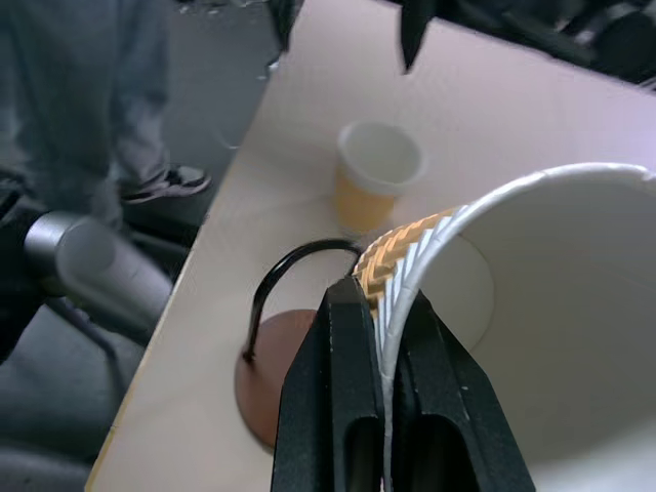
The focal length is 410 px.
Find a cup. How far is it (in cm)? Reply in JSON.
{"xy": [365, 197], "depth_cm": 33.4}
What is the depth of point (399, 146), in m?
0.350
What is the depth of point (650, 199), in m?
0.070
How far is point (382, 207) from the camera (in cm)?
34.9
